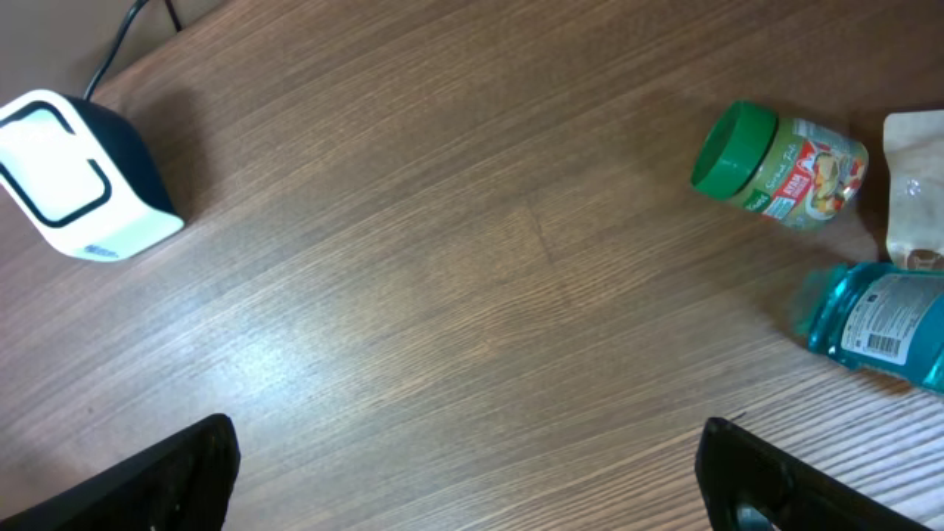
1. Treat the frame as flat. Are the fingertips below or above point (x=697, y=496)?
above
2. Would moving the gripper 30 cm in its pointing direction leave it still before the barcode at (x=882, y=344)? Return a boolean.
false
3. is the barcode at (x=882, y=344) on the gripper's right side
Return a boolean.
true
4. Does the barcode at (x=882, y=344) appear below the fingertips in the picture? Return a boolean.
false
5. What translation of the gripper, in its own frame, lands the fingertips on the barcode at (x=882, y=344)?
24.9 cm right, then 9.1 cm down, then 17.0 cm forward
